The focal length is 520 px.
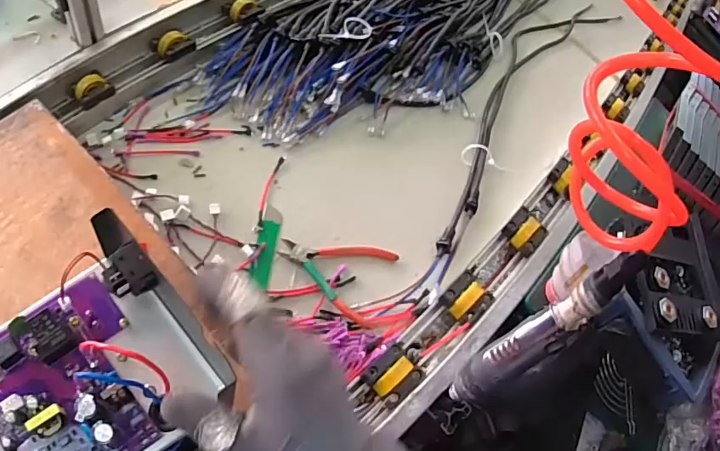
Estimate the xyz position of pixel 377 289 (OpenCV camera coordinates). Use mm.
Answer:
(22, 77, 639)

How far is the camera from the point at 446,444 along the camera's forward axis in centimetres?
52.8

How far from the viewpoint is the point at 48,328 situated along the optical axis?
29.5 cm

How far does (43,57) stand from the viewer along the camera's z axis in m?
0.619

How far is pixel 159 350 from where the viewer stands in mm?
332

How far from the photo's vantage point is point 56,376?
0.966ft

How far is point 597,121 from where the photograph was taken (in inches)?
9.96

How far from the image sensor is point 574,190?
34.0cm

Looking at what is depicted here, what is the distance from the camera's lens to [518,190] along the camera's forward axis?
807mm

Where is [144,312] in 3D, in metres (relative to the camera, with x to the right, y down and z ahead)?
(-0.156, 0.064, 0.353)

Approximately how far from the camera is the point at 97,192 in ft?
1.746

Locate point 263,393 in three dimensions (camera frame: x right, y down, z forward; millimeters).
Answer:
(-48, 88, 261)

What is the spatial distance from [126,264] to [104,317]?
6.0 centimetres
